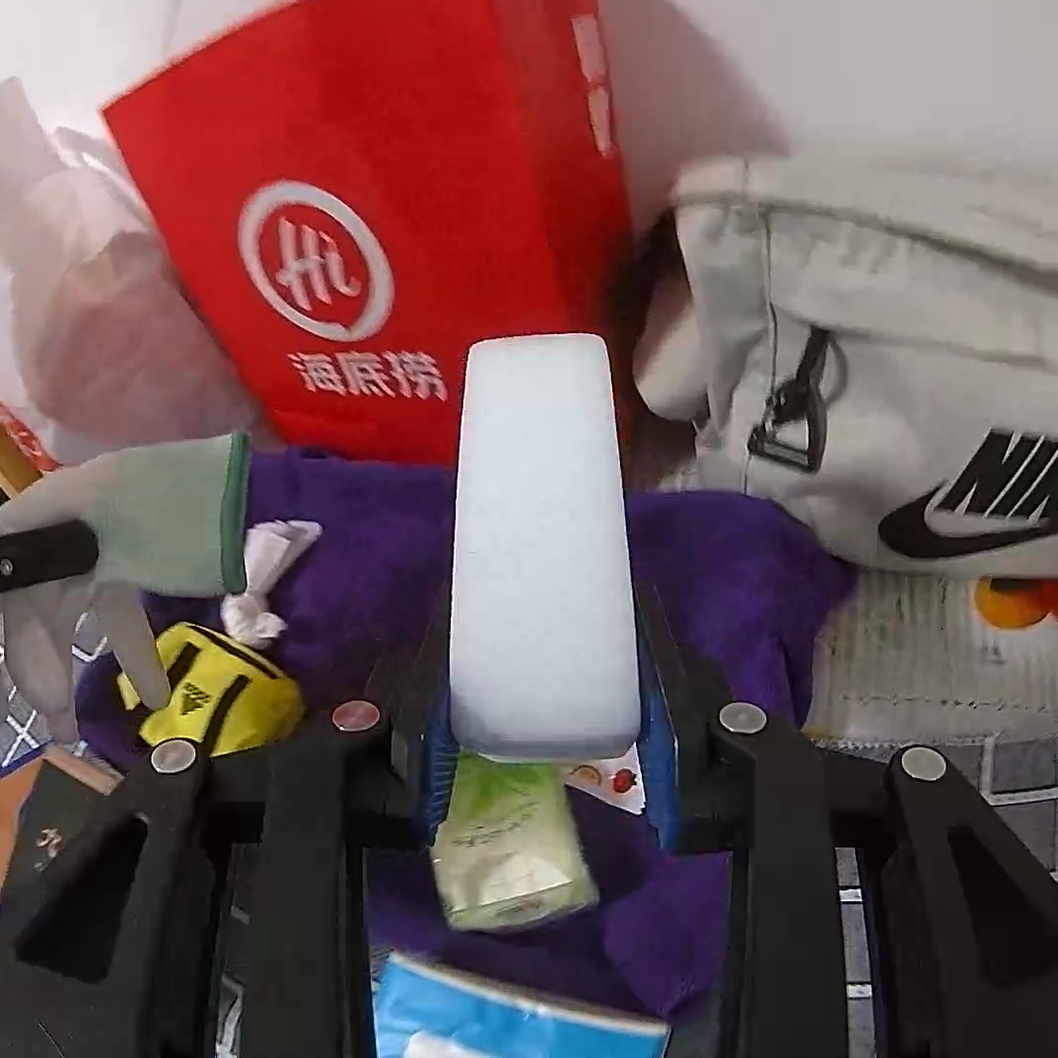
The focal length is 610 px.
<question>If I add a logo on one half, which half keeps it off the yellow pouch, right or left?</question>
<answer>right</answer>
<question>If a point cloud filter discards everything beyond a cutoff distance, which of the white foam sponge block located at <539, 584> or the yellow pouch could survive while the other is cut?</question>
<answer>the white foam sponge block</answer>
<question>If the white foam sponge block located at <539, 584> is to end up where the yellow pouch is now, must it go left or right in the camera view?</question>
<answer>left</answer>
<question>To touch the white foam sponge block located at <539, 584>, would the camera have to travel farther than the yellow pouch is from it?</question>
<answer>no</answer>
